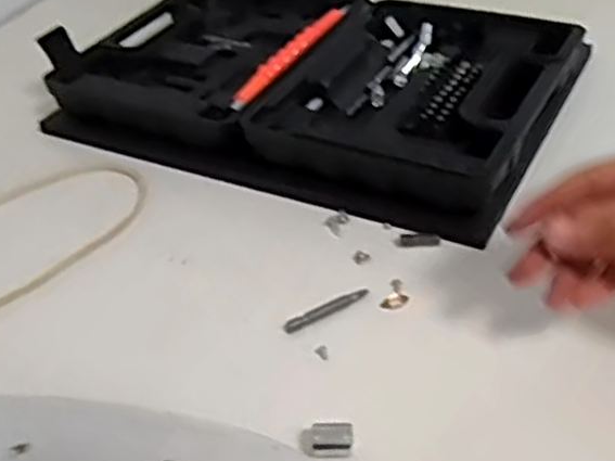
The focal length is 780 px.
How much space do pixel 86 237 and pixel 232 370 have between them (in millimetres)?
146

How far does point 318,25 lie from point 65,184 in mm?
224

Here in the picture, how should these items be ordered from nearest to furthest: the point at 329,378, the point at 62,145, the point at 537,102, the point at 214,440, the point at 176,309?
the point at 214,440 → the point at 329,378 → the point at 176,309 → the point at 537,102 → the point at 62,145

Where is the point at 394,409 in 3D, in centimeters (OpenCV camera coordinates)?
(3.9, 8.1, 35.6)

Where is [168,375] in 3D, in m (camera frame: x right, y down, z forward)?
(-0.069, 0.072, 0.389)

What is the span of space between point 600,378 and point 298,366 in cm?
14.0

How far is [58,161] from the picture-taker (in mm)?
531

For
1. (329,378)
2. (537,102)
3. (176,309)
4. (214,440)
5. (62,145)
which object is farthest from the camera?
(62,145)

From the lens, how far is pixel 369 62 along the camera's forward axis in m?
0.556

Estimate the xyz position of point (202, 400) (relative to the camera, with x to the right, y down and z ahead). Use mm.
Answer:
(-50, 81, 374)

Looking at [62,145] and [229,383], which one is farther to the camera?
[62,145]

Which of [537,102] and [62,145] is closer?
[537,102]

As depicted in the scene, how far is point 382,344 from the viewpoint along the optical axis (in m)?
0.387

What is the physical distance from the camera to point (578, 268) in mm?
349

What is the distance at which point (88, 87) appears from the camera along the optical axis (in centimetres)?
54.7

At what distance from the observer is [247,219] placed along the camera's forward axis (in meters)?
0.469

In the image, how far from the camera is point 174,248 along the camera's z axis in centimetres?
45.4

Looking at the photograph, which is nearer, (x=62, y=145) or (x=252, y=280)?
(x=252, y=280)

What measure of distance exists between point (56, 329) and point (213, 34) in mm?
302

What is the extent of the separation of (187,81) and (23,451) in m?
0.328

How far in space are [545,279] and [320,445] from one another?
0.122m

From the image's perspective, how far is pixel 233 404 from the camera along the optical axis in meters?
0.369

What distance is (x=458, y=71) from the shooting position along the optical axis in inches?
19.96
